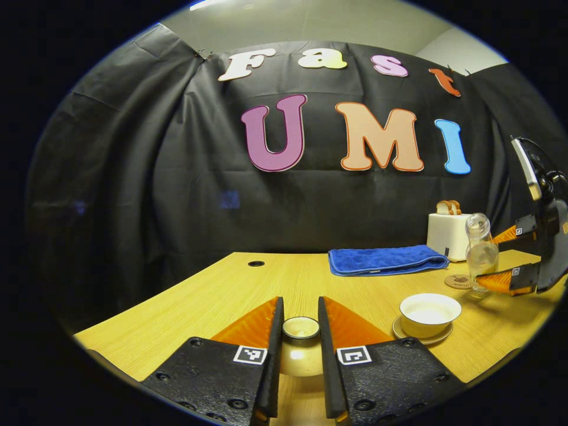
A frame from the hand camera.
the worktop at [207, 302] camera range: 31 cm.
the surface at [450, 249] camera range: 41 cm.
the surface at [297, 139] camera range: 59 cm.
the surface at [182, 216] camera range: 63 cm.
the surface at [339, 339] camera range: 7 cm.
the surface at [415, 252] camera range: 49 cm.
